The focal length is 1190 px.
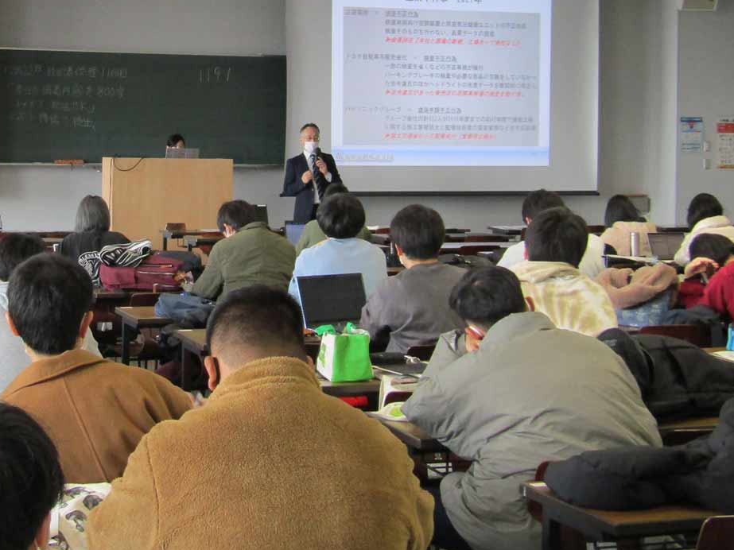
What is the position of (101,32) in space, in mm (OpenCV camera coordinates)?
(-2447, -2231, 10978)

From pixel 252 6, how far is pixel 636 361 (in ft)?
27.6

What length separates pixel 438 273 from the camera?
4.74 m

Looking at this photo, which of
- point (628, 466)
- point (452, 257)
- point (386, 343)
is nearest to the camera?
point (628, 466)

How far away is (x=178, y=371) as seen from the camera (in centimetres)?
602

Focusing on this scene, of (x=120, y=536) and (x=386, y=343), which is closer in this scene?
(x=120, y=536)

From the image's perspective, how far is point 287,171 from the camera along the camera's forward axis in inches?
398

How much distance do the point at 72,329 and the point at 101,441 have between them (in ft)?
1.09

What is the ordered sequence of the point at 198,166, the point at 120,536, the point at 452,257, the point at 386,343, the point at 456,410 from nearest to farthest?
the point at 120,536 → the point at 456,410 → the point at 386,343 → the point at 452,257 → the point at 198,166

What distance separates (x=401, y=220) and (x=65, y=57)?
6.81m

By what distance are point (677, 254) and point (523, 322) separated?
470 centimetres

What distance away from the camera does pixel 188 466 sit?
6.17 ft

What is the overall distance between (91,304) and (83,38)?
28.2ft

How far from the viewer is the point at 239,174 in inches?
456

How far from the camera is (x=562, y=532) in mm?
2863

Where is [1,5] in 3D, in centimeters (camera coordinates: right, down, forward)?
(-327, -241, 1064)

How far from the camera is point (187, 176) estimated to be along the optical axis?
9860 millimetres

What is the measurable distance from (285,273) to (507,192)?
639 cm

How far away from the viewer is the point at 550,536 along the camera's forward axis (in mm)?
2813

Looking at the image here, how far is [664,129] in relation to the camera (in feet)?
42.3

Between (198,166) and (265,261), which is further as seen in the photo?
(198,166)

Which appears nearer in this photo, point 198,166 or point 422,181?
point 198,166

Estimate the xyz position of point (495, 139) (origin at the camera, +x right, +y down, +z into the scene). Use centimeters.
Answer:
(129, -136, 1208)
